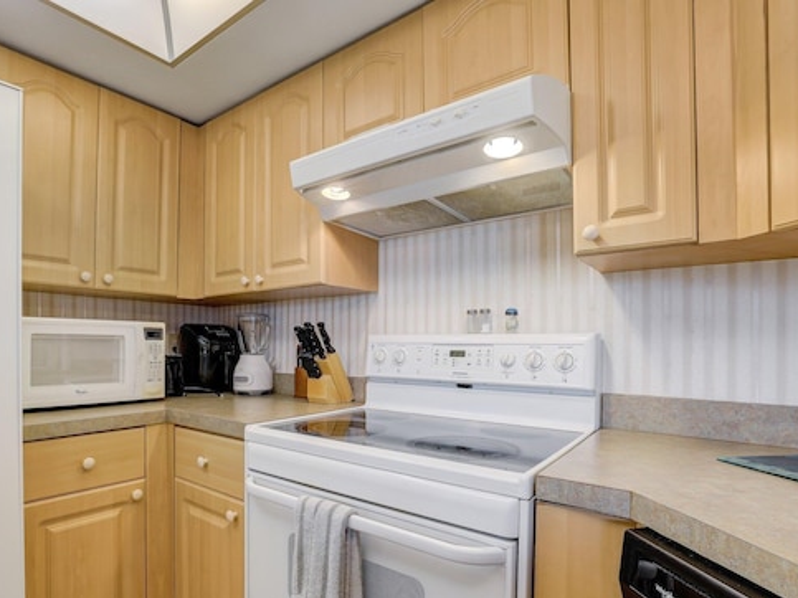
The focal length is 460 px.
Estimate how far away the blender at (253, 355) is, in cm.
200.2
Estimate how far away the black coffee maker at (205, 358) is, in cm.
207.0
